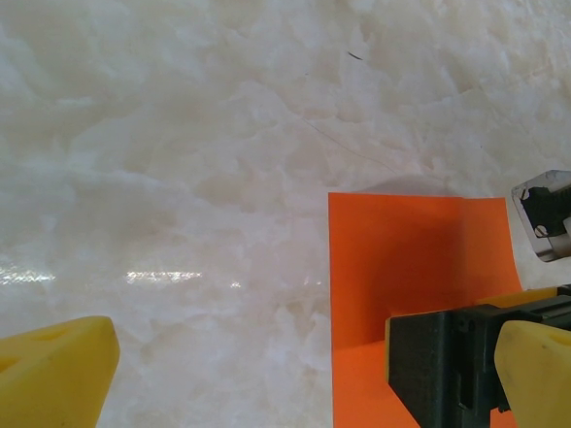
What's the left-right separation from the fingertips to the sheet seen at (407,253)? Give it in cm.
That's 6.7 cm to the right.

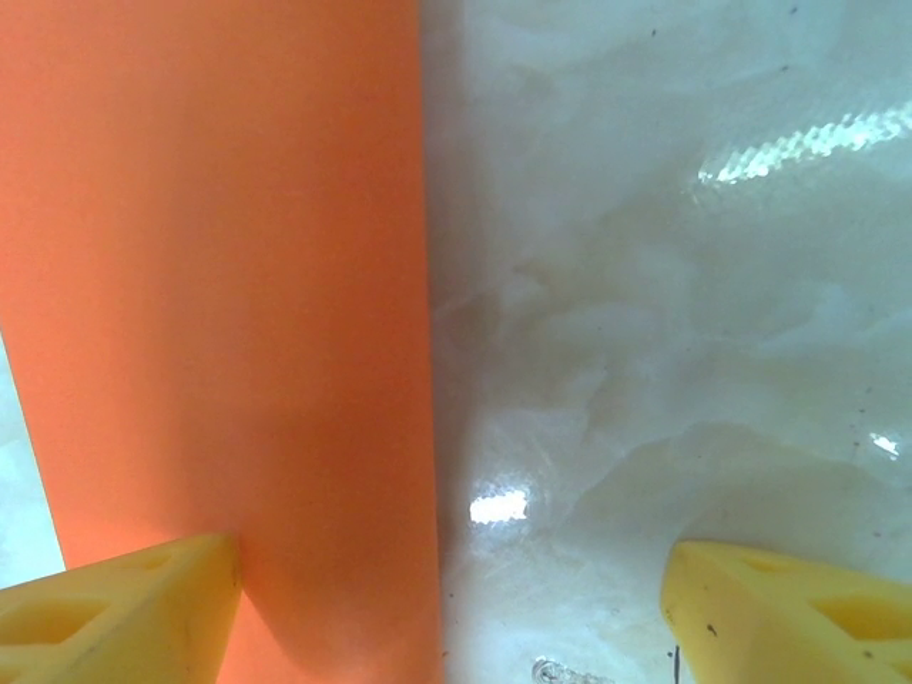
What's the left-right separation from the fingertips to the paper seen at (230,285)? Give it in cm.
That's 3.6 cm to the left.

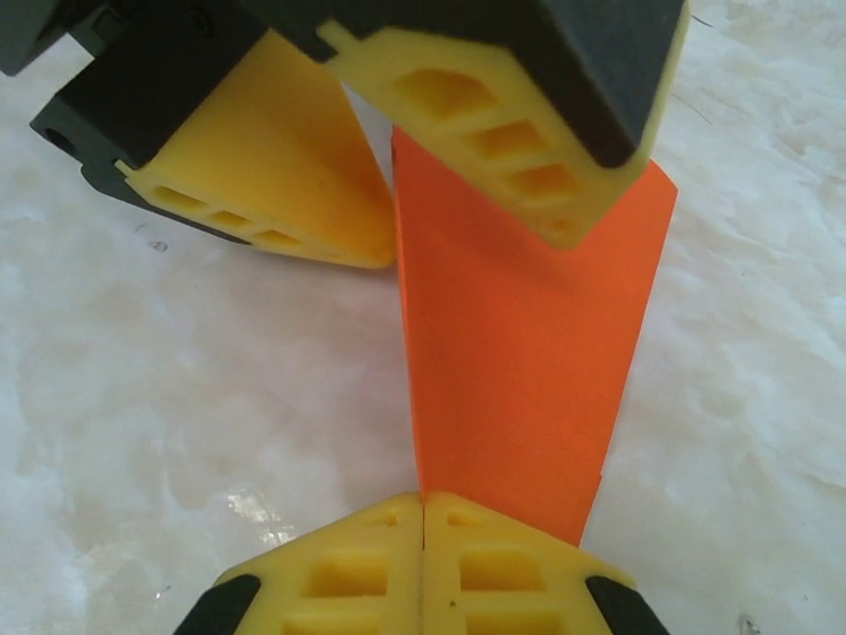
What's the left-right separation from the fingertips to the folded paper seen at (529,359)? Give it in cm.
That's 2.7 cm to the right.

